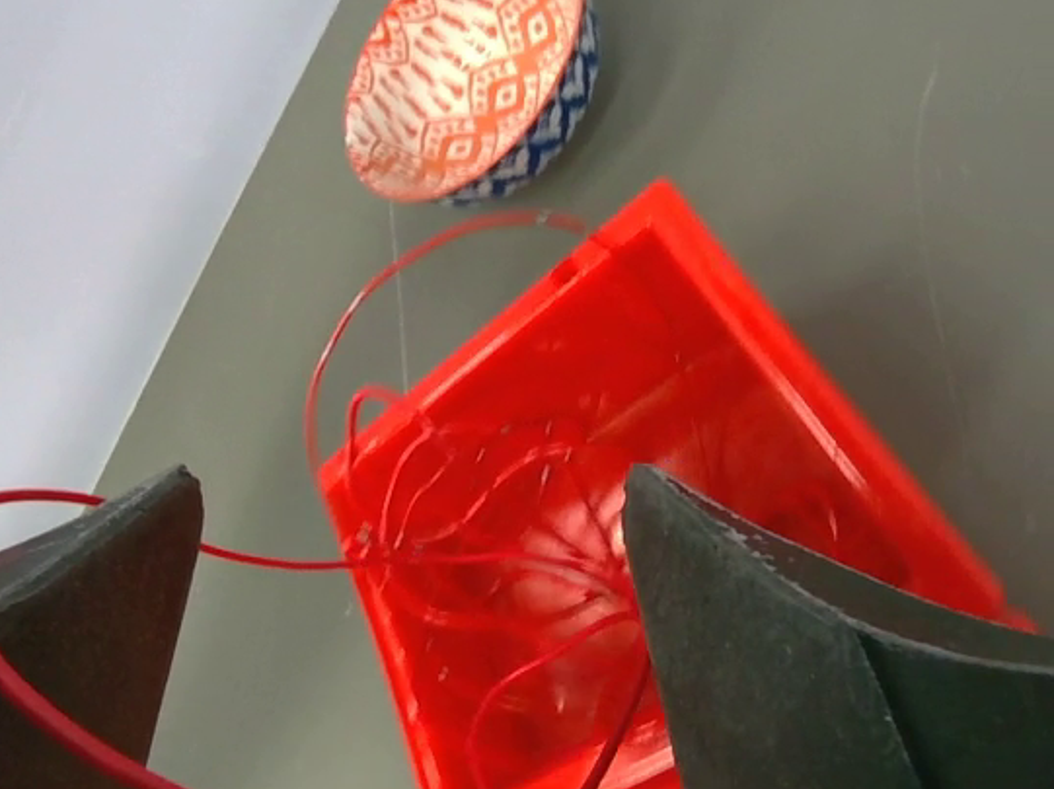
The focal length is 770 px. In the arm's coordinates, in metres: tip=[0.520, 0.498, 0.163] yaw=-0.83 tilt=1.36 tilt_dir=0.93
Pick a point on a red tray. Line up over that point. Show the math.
Red tray: at (645, 345)
Where the gripper would land: (679, 571)
Offset right in the image ~ 0.013 m, ignoring height (the point only appears left of the landing spot because of the viewpoint)
Offset up in the image ~ 0.061 m
Image right, in the arm's axes = (cos(yaw), sin(yaw)) = (cos(-0.83), sin(-0.83)) = (0.675, -0.738)
Image up, in the arm's axes = (-sin(yaw), cos(yaw)) = (0.738, 0.675)
Move = offset right * image right + offset up * image up = 0.013 * (0.675, -0.738) + 0.061 * (0.738, 0.675) = (0.054, 0.032) m
Target = tip + move = (0.520, 0.498) + (0.054, 0.032) = (0.574, 0.530) m
Length of the move = sqrt(0.054**2 + 0.032**2) = 0.063 m
Already lined up (within 0.02 m)? 0.063 >= 0.02, so no
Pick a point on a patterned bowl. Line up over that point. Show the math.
Patterned bowl: at (476, 73)
Where the gripper would land: (679, 571)
Offset right in the image ~ -0.053 m
Offset up in the image ~ 0.222 m
Image right, in the arm's axes = (cos(yaw), sin(yaw)) = (cos(-0.83), sin(-0.83)) = (0.675, -0.738)
Image up, in the arm's axes = (-sin(yaw), cos(yaw)) = (0.738, 0.675)
Move = offset right * image right + offset up * image up = -0.053 * (0.675, -0.738) + 0.222 * (0.738, 0.675) = (0.128, 0.189) m
Target = tip + move = (0.520, 0.498) + (0.128, 0.189) = (0.648, 0.687) m
Length of the move = sqrt(0.128**2 + 0.189**2) = 0.228 m
Already lined up (within 0.02 m)? 0.228 >= 0.02, so no
